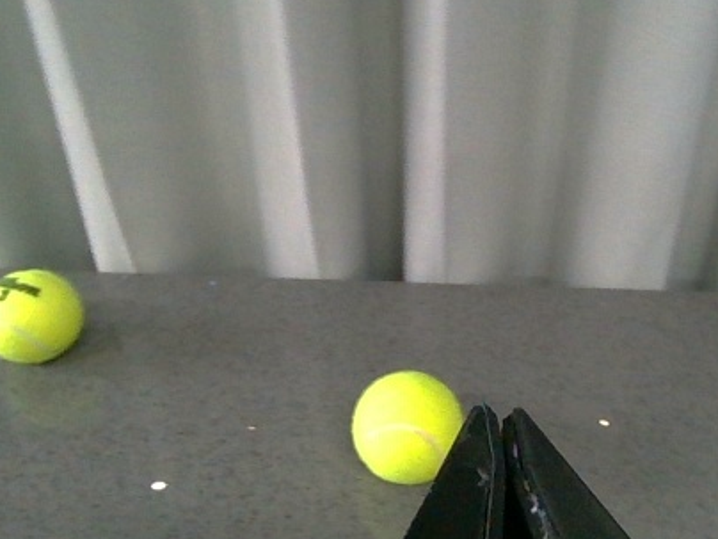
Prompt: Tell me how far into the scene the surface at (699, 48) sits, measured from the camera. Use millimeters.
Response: 492 millimetres

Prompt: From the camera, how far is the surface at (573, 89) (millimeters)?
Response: 551 millimetres

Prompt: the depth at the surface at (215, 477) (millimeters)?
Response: 454 millimetres

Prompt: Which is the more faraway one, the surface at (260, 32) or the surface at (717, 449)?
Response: the surface at (260, 32)

